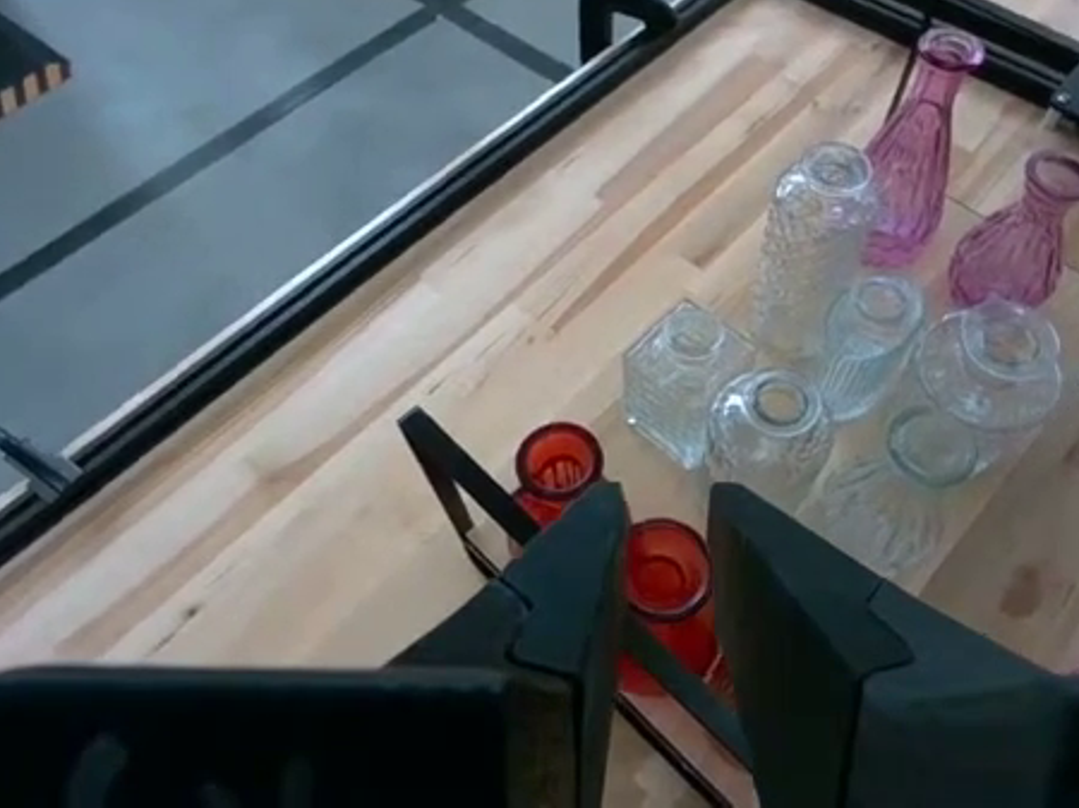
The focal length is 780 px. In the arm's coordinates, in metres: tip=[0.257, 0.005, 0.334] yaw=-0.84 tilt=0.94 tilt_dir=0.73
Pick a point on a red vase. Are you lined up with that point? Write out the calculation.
Red vase: pixel (665, 545)
Where the gripper would land, going straight down: (628, 799)
Gap right in the image ≈ 0.013 m
Gap up in the image ≈ 0.079 m
Image right, in the arm's axes = (cos(yaw), sin(yaw)) = (cos(-0.84), sin(-0.84)) = (0.667, -0.745)
Image up, in the arm's axes = (-sin(yaw), cos(yaw)) = (0.745, 0.667)
Move = gap right × image right + gap up × image up = 0.013 × (0.667, -0.745) + 0.079 × (0.745, 0.667) = (0.068, 0.043) m
New position = tip + move = (0.257, 0.005) + (0.068, 0.043) = (0.325, 0.048) m
Length of the move = √(0.068² + 0.043²) = 0.080 m
Lined up (within 0.02 m)? 0.080 ≥ 0.02, so no
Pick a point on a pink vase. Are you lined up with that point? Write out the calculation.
Pink vase: pixel (912, 145)
Where the gripper would land, going straight down: (628, 799)
Gap right in the image ≈ 0.165 m
Gap up in the image ≈ 0.321 m
Image right, in the arm's axes = (cos(yaw), sin(yaw)) = (cos(-0.84), sin(-0.84)) = (0.667, -0.745)
Image up, in the arm's axes = (-sin(yaw), cos(yaw)) = (0.745, 0.667)
Move = gap right × image right + gap up × image up = 0.165 × (0.667, -0.745) + 0.321 × (0.745, 0.667) = (0.349, 0.091) m
New position = tip + move = (0.257, 0.005) + (0.349, 0.091) = (0.606, 0.096) m
Length of the move = √(0.349² + 0.091²) = 0.361 m
Lined up (within 0.02 m)? 0.361 ≥ 0.02, so no
